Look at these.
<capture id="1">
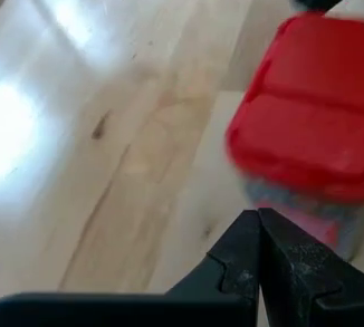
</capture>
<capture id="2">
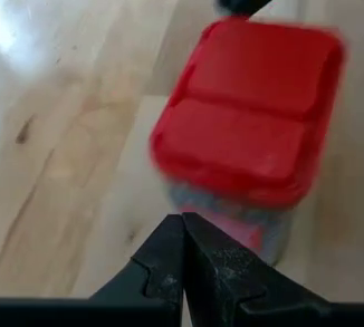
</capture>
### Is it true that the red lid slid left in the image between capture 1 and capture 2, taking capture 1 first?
yes

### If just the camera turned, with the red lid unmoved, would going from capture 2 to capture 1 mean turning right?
no

